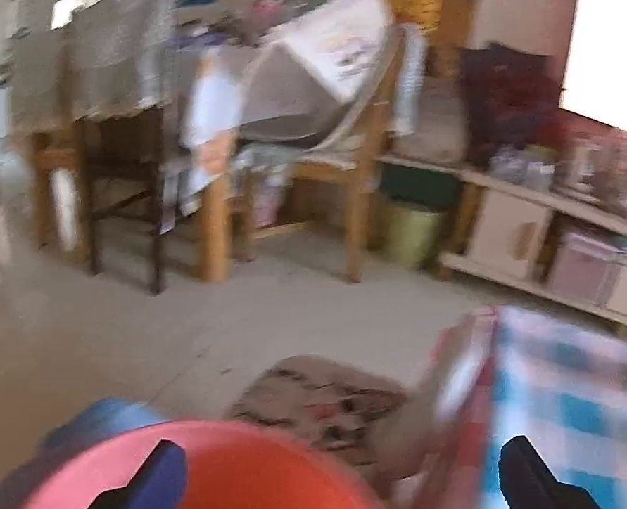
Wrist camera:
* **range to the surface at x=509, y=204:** 140 centimetres
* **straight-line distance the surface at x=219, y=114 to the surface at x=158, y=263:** 51 centimetres
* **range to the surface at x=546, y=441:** 33 centimetres
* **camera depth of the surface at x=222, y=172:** 133 centimetres
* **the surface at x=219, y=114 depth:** 122 centimetres
